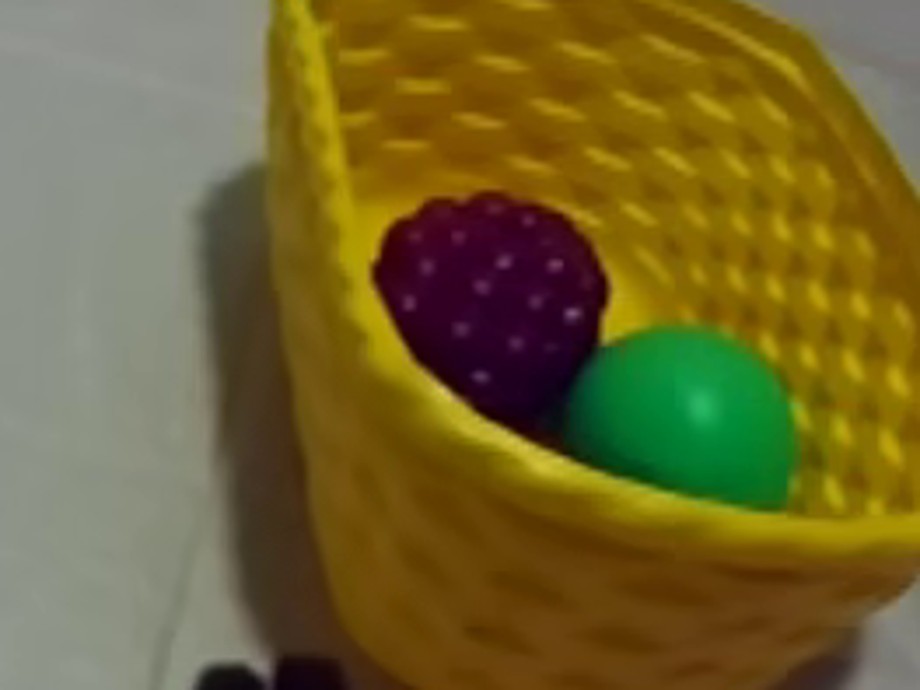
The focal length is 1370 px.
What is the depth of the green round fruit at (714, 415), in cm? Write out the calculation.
True span ~ 6.3 cm
Opposite edges: (576, 381), (800, 437)
Span in pixels = sqrt((800 - 576)**2 + (437 - 381)**2) = 231 px
Depth = focal length * true span / span in pixels = 1370 * 6.3 / 231 = 37.4 cm
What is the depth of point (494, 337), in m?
0.36
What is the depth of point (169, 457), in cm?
35.2
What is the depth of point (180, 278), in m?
0.40
